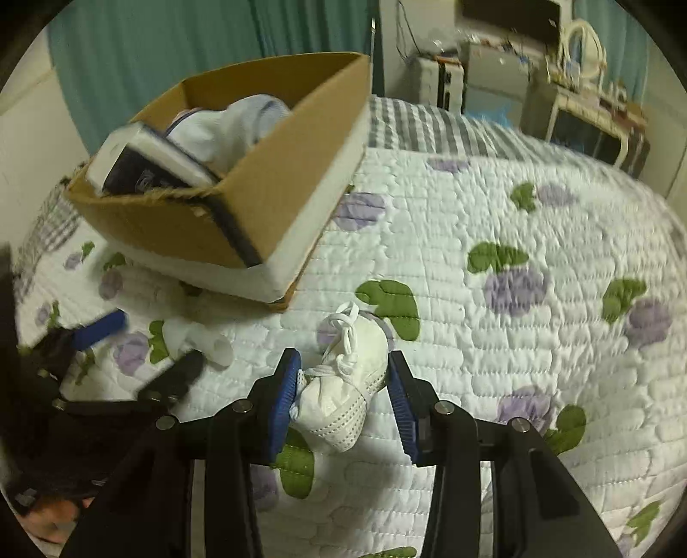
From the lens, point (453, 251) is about 0.180 m away.
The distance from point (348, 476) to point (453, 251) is 0.162 m.
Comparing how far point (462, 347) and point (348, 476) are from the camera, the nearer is point (348, 476).
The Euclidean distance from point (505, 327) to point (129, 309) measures 0.305 m.
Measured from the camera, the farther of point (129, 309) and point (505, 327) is point (129, 309).
